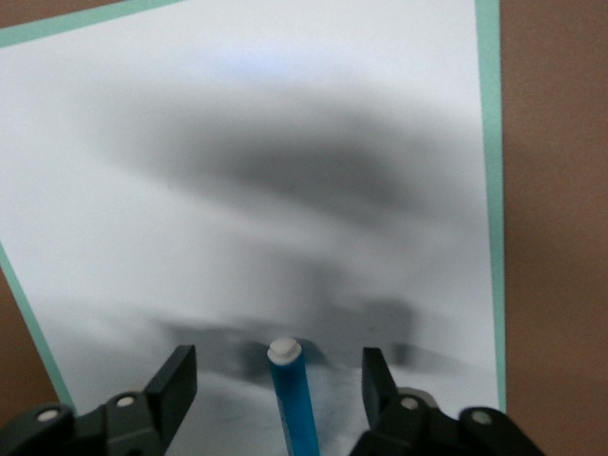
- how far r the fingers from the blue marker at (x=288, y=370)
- Looks like 0.7 cm.
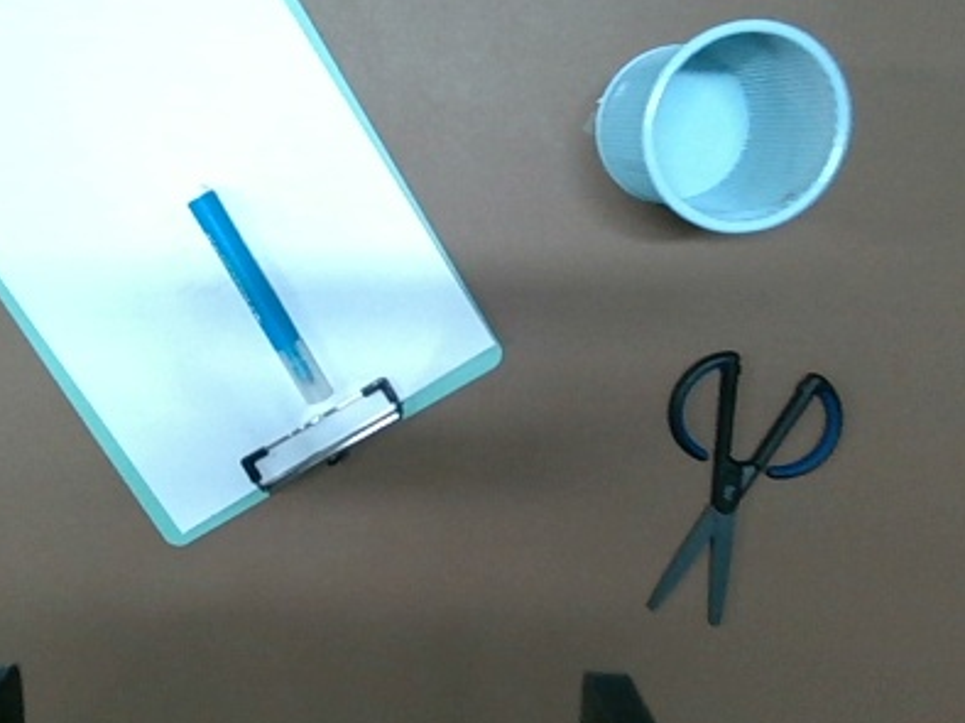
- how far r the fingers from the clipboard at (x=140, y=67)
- Looks like 40.5 cm.
